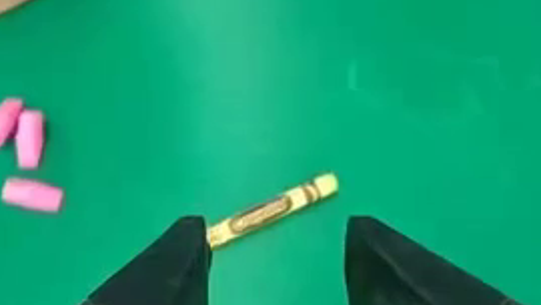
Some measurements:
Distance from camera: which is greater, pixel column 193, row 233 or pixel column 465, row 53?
Pixel column 465, row 53.
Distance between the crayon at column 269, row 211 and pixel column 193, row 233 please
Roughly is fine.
Approx. 0.18m.
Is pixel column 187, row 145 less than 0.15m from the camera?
No.
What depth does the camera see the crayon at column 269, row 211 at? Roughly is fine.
Approx. 0.28m.
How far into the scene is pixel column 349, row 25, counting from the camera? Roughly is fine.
Approx. 0.32m.
